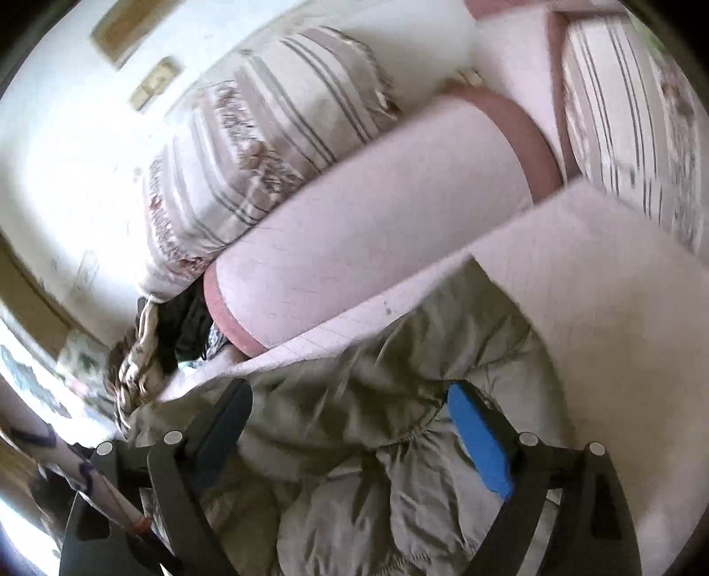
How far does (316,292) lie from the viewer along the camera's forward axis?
1.715 feet

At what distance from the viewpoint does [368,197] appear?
44.6 centimetres

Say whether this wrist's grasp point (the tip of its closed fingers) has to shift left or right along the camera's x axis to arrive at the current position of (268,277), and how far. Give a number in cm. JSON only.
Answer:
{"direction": "left", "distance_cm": 16.2}

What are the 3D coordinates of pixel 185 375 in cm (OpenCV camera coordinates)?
(-48.2, 21.0, 67.0)

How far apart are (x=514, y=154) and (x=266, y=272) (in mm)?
529

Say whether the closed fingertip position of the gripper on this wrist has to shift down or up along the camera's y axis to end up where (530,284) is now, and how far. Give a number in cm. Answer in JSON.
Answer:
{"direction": "up", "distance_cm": 6.4}

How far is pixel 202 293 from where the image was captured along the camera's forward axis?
2.223 ft

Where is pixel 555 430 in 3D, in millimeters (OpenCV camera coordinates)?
(197, 121, 183)

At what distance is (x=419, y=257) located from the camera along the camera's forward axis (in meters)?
0.471

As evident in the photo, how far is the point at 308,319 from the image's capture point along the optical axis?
551mm

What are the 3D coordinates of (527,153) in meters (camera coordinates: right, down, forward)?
(0.326, -0.277, 0.359)

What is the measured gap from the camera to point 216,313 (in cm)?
59.6

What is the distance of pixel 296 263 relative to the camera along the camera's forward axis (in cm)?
50.3

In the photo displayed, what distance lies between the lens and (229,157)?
43.0cm

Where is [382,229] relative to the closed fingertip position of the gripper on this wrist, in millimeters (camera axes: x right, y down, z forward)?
(56, -167, 328)

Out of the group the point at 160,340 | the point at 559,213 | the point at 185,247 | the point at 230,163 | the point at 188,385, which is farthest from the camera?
the point at 160,340

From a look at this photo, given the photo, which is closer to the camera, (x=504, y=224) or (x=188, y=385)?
(x=504, y=224)

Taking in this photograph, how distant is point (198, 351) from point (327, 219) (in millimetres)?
530

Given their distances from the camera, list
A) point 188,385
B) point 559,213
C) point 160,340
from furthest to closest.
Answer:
point 160,340, point 188,385, point 559,213

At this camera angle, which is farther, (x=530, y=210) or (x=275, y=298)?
(x=275, y=298)

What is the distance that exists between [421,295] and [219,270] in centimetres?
44.4

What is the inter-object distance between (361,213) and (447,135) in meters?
0.219

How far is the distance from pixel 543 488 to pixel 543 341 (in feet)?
0.888

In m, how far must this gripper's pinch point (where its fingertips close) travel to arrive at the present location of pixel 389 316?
0.310

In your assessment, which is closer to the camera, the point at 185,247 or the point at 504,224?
the point at 504,224

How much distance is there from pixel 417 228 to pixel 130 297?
112.2 cm

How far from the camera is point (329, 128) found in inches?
15.73
